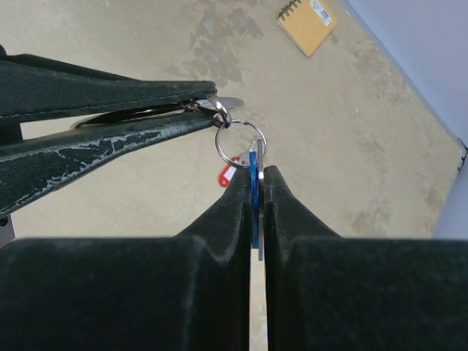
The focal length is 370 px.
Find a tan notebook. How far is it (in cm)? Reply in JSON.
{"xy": [307, 19], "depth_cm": 61.3}
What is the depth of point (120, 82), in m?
0.113
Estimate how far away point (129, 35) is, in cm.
47.3
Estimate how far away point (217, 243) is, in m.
0.073
